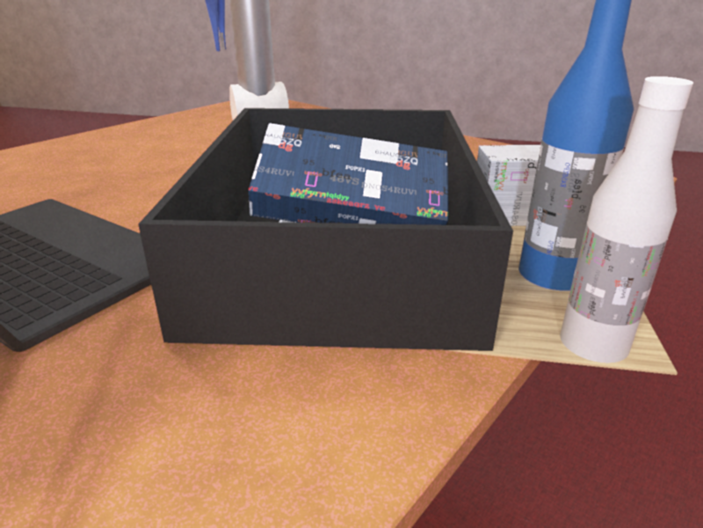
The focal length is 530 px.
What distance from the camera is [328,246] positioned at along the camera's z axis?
42.8 cm

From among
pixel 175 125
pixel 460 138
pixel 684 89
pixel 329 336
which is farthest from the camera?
pixel 175 125

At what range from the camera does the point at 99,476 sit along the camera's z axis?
1.180 feet

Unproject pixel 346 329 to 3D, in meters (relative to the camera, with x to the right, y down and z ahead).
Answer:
(-0.004, 0.058, 0.468)

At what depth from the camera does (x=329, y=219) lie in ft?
1.670

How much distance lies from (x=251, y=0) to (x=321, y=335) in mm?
524

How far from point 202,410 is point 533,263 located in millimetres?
367

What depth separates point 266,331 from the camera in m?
0.473

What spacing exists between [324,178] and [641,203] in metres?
0.270

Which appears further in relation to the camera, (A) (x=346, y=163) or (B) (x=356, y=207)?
(A) (x=346, y=163)

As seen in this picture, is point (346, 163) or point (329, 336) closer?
point (329, 336)

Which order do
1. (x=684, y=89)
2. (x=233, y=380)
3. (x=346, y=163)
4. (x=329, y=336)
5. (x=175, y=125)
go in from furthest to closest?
(x=175, y=125), (x=346, y=163), (x=329, y=336), (x=233, y=380), (x=684, y=89)

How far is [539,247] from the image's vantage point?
555 millimetres

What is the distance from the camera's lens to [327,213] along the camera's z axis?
19.77 inches

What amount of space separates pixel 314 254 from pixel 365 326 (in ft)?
0.274

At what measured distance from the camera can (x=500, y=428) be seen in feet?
3.885

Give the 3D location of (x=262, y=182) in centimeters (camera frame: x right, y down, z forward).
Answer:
(-8.4, -7.6, 49.6)

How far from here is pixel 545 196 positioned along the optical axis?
53.1 centimetres

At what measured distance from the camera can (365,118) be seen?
0.765 meters

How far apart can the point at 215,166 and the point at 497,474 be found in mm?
849

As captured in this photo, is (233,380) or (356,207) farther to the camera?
(356,207)

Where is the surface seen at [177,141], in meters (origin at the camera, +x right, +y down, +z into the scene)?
(-0.345, -0.243, 1.046)

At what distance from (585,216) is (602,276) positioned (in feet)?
0.369
